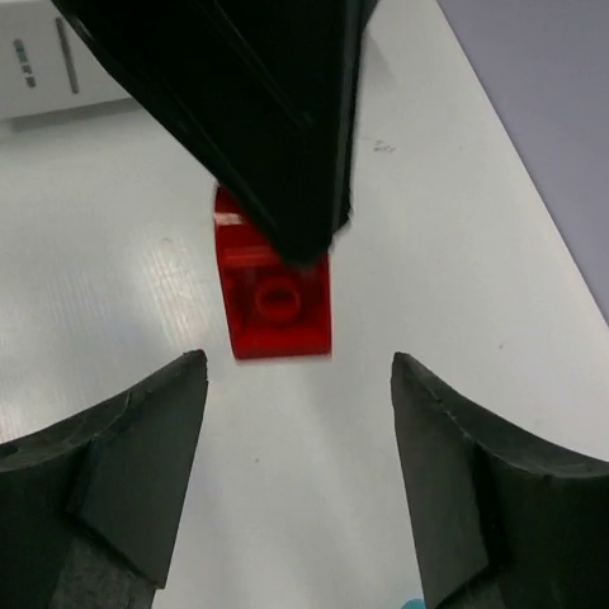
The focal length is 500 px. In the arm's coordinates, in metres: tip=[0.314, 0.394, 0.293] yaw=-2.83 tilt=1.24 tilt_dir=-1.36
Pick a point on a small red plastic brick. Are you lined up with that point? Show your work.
Small red plastic brick: pixel (272, 305)
Spot straight below the gripper: (214, 437)
Gap right in the picture ~ -0.008 m (measured in the arm's xy plane; from this camera angle, the point appears right of the landing spot)
Gap up in the picture ~ 0.016 m
Picture right, in the arm's axes = (cos(yaw), sin(yaw)) = (cos(-2.83), sin(-2.83)) = (-0.952, -0.307)
Picture up, in the arm's axes = (-sin(yaw), cos(yaw)) = (0.307, -0.952)
Move = gap right * picture right + gap up * picture up = -0.008 * (-0.952, -0.307) + 0.016 * (0.307, -0.952) = (0.013, -0.013) m
New position = tip + move = (0.314, 0.394) + (0.013, -0.013) = (0.327, 0.381) m
Length of the move = sqrt(0.013**2 + (-0.013)**2) = 0.018 m
Lined up (within 0.02 m)? 0.018 < 0.02, so yes
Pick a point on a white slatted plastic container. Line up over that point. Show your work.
White slatted plastic container: pixel (6, 71)
Spot straight below the gripper: (214, 437)
Gap right in the picture ~ -0.180 m
Gap up in the picture ~ 0.257 m
Picture right, in the arm's axes = (cos(yaw), sin(yaw)) = (cos(-2.83), sin(-2.83)) = (-0.952, -0.307)
Picture up, in the arm's axes = (-sin(yaw), cos(yaw)) = (0.307, -0.952)
Move = gap right * picture right + gap up * picture up = -0.180 * (-0.952, -0.307) + 0.257 * (0.307, -0.952) = (0.250, -0.189) m
New position = tip + move = (0.314, 0.394) + (0.250, -0.189) = (0.564, 0.205) m
Length of the move = sqrt(0.250**2 + (-0.189)**2) = 0.313 m
Lined up before the move (within 0.02 m)? 0.313 >= 0.02, so no
